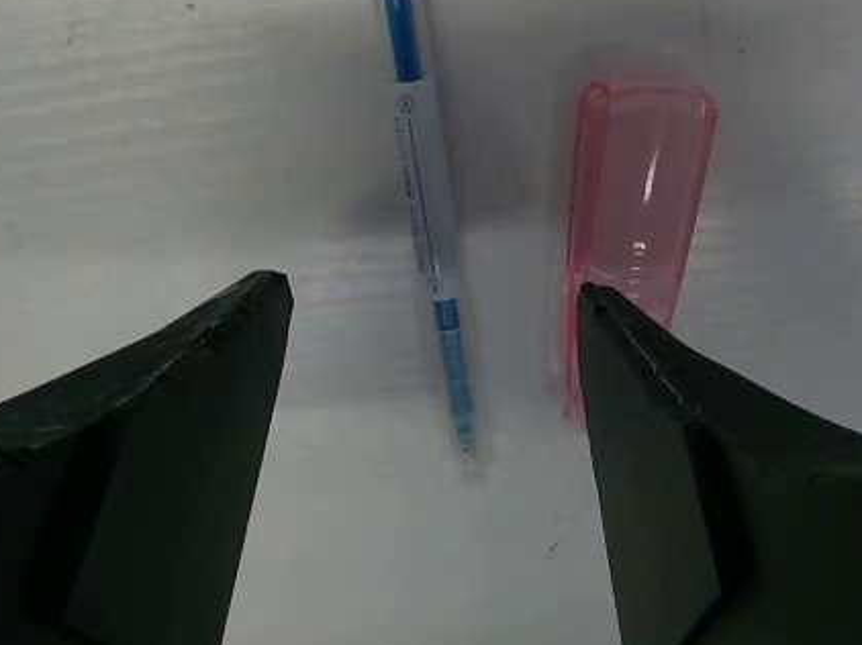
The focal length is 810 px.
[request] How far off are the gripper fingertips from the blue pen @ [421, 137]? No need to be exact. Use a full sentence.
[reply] The separation between the fingertips and the blue pen @ [421, 137] measures 3 centimetres.
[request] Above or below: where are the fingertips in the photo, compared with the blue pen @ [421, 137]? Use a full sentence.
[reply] In the photo, the fingertips are below the blue pen @ [421, 137].
